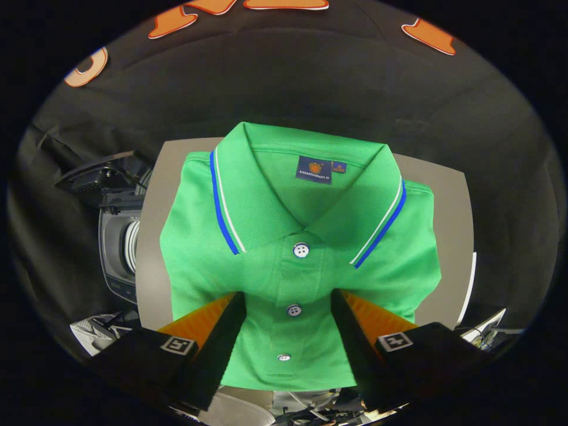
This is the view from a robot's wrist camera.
Operator: Determine the distance from the grey table located at (450, 207) to the spot at pixel (381, 217). Answer 'not visible' if you can't see it.
Robot: 16.8 cm
Operator: Where along the depth axis is the spot at pixel (203, 240), counting from the camera?
Robot: 15.9 cm
Operator: At which pixel can you see the folded green polo shirt, and how far away, in centimeters? Answer 'not visible' if you can't see it.
Robot: (258, 266), 15.5 cm
